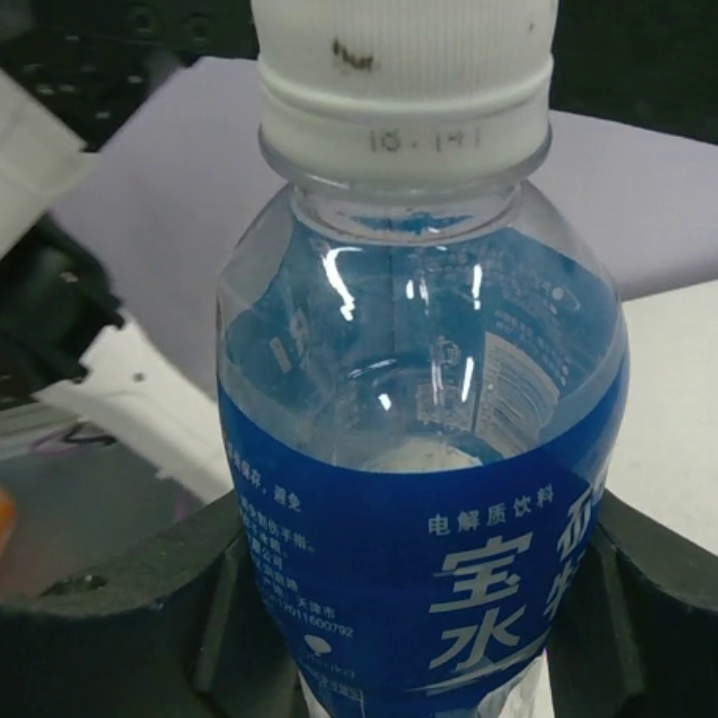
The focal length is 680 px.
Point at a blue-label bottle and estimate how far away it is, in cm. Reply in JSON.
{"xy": [421, 473], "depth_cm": 7.5}
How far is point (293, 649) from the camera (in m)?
0.10
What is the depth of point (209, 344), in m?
0.80
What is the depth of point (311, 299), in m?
0.08
